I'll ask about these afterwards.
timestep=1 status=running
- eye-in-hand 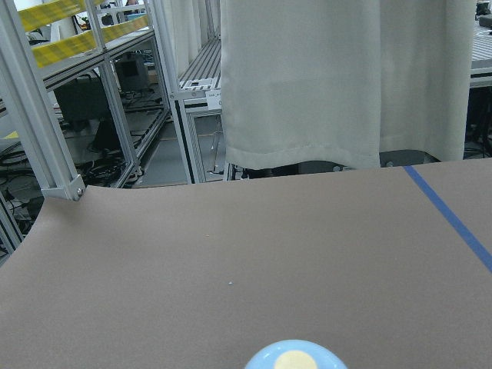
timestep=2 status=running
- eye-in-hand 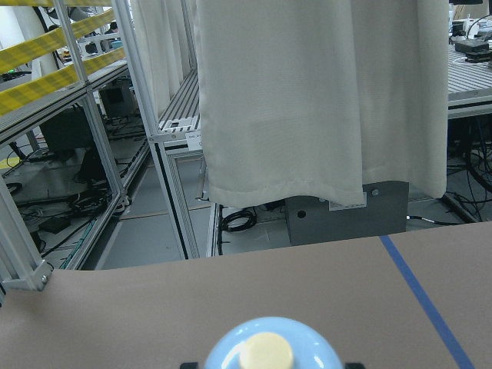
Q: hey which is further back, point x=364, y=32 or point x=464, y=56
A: Point x=464, y=56.
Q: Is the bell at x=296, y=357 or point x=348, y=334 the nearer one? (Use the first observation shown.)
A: The bell at x=296, y=357.
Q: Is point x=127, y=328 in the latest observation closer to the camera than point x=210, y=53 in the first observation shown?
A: Yes.
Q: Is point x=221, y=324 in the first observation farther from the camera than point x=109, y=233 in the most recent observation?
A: No.
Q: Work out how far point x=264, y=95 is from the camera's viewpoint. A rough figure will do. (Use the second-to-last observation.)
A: 92 centimeters.
